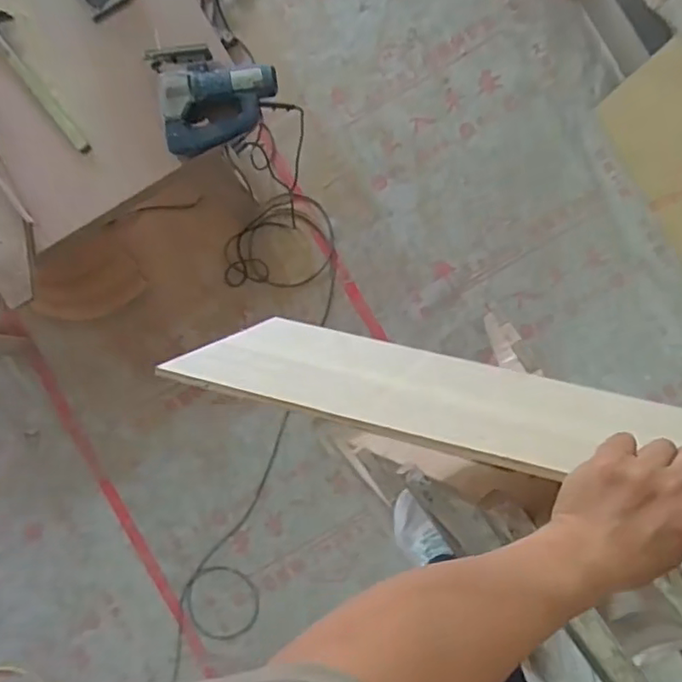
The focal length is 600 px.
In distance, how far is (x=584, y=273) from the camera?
1923mm

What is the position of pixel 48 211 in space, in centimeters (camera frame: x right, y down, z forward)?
(-62.7, -27.8, 128.6)

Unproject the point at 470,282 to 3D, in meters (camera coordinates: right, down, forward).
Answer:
(0.418, -0.188, 1.934)

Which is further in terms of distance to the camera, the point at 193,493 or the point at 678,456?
the point at 193,493

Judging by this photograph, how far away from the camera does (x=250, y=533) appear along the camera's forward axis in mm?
1975

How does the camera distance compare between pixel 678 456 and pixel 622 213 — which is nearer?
pixel 678 456

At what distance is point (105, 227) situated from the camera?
191.9 centimetres

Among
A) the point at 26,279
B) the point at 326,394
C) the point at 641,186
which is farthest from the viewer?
the point at 641,186

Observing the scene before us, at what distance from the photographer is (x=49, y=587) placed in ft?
6.335

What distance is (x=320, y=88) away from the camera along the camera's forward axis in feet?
6.485

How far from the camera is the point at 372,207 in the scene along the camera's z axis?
1988mm

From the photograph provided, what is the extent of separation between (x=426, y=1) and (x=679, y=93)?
80.7 cm

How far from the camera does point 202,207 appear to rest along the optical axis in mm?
1931

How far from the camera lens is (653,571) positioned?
1.319 ft

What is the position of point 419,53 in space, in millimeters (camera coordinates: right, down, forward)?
(252, -923, 1925)

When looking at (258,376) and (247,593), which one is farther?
(247,593)

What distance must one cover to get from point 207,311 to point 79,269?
42.2cm

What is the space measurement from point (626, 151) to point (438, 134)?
0.574m

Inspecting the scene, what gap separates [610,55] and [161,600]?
88.97 inches

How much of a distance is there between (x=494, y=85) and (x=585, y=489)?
69.84 inches

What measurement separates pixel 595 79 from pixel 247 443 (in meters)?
1.593

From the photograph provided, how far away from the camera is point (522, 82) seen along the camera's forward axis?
6.236 ft

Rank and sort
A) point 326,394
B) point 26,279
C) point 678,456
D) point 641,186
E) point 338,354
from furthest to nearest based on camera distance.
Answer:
point 641,186, point 26,279, point 338,354, point 326,394, point 678,456
